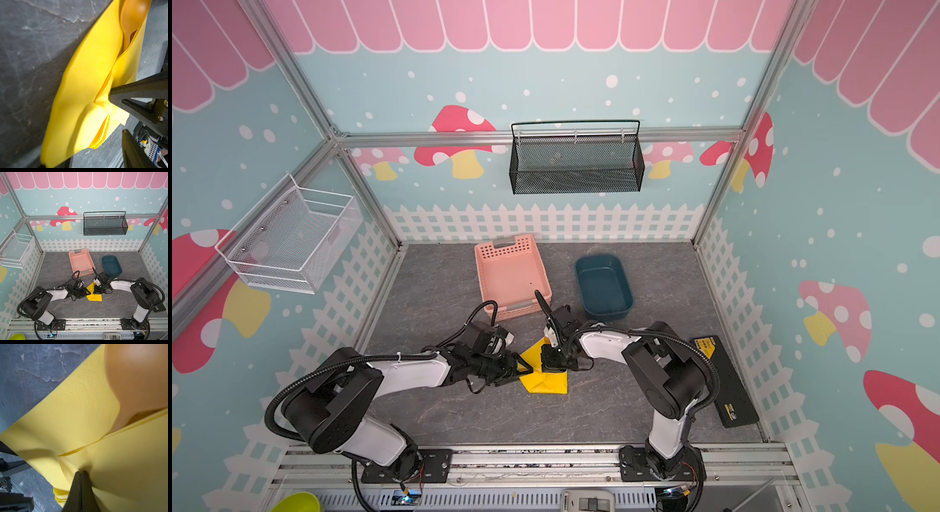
**Question:** Robot self-check: advance 40 millimetres in gripper direction; still short of the napkin at x=84, y=87? Write 1 for yes and 0 for no.
**Answer:** 0

**Question:** Looking at this frame, should the TCP go left to align with the napkin at x=84, y=87? Write 1 for yes and 0 for no.
**Answer:** 1

**Question:** how far is the hand from the orange spoon bowl at x=132, y=15 at the finger tips
**Answer:** 126 millimetres

**Question:** Point the gripper at the napkin at x=84, y=87: going by the camera picture, up or down?
**Answer:** Up

